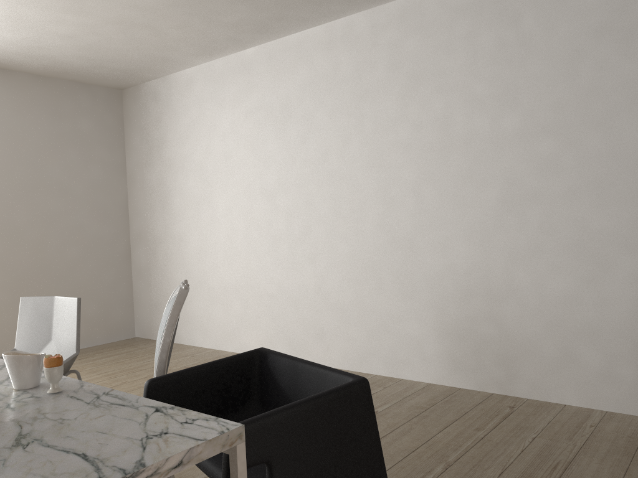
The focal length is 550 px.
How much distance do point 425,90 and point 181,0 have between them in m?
1.55

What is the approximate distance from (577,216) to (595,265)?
0.86 feet

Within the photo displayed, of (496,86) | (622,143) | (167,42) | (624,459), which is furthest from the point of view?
(167,42)

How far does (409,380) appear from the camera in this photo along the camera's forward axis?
3478 mm

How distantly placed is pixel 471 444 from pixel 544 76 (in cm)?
189

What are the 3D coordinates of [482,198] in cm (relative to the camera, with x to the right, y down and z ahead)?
(93, -23, 314)

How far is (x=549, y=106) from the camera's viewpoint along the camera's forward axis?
2.89 m

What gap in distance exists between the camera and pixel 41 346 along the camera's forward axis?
8.11ft

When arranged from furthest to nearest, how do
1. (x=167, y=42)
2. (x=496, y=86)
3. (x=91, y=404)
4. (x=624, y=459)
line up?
(x=167, y=42) → (x=496, y=86) → (x=624, y=459) → (x=91, y=404)

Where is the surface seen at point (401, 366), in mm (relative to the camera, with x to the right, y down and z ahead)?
(526, 812, 3521)

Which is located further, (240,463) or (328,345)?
(328,345)

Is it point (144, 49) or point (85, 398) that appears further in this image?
point (144, 49)

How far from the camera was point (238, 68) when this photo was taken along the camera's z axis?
169 inches

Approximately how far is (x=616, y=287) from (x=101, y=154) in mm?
4330

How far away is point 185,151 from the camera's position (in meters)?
4.74

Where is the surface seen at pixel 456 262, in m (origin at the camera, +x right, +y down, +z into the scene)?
(0.81, 0.14, 3.25)

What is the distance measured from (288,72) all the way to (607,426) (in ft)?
9.69

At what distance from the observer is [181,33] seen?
3837mm

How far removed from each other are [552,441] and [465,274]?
1056 mm

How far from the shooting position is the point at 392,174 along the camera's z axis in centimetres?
349

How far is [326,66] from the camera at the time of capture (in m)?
3.77

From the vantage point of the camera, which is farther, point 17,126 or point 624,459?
point 17,126

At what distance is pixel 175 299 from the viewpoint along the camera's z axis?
187cm
